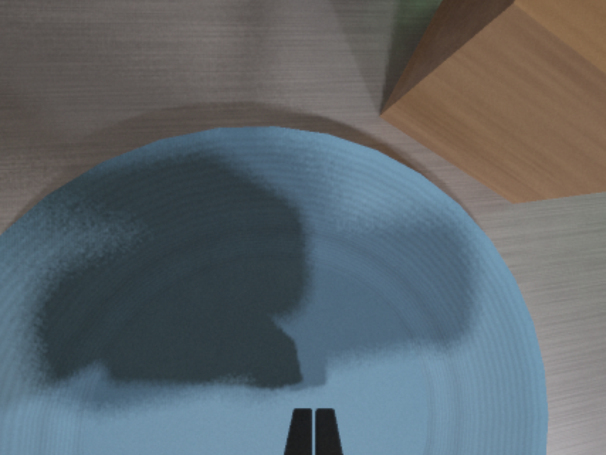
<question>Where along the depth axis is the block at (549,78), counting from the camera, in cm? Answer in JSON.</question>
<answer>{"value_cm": 9.9}</answer>
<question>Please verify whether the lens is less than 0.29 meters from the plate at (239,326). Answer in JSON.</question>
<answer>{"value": true}</answer>
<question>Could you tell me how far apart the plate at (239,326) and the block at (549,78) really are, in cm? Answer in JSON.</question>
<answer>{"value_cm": 12.5}</answer>
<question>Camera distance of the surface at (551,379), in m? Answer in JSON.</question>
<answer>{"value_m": 0.175}</answer>
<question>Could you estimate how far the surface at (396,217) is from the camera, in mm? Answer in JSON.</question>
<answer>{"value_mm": 151}</answer>
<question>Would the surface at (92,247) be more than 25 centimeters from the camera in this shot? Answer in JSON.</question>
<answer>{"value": false}</answer>
